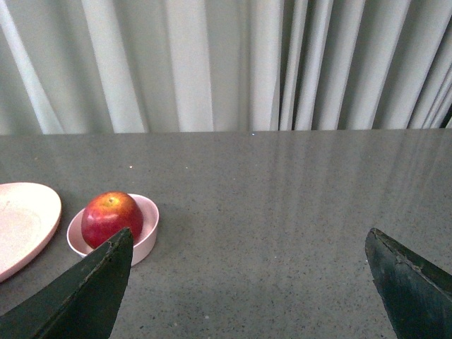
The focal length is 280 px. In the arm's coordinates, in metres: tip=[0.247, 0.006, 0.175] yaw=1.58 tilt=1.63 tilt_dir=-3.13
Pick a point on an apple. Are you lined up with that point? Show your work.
Apple: at (114, 211)
Where the gripper would land, going straight down: below the image
Error right in the image: about -0.155 m
Error up in the image: about 0.215 m
Image right, in the arm's axes = (cos(yaw), sin(yaw)) = (cos(1.58), sin(1.58)) = (-0.009, 1.000)
Image up, in the arm's axes = (-sin(yaw), cos(yaw)) = (-1.000, -0.009)
Move = error right * image right + error up * image up = -0.155 * (-0.009, 1.000) + 0.215 * (-1.000, -0.009) = (-0.214, -0.157) m
Goal = tip + move = (0.247, 0.006) + (-0.214, -0.157) = (0.033, -0.151) m
Length of the move = sqrt((-0.214)^2 + (-0.157)^2) = 0.265 m
Lined up (within 0.02 m)? 0.265 >= 0.02, so no
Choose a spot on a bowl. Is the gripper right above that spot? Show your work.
Bowl: at (145, 243)
Where the gripper would land, going straight down: below the image
Error right in the image: about -0.121 m
Error up in the image: about 0.208 m
Image right, in the arm's axes = (cos(yaw), sin(yaw)) = (cos(1.58), sin(1.58)) = (-0.009, 1.000)
Image up, in the arm's axes = (-sin(yaw), cos(yaw)) = (-1.000, -0.009)
Move = error right * image right + error up * image up = -0.121 * (-0.009, 1.000) + 0.208 * (-1.000, -0.009) = (-0.207, -0.123) m
Goal = tip + move = (0.247, 0.006) + (-0.207, -0.123) = (0.040, -0.117) m
Length of the move = sqrt((-0.207)^2 + (-0.123)^2) = 0.241 m
Lined up (within 0.02 m)? 0.241 >= 0.02, so no
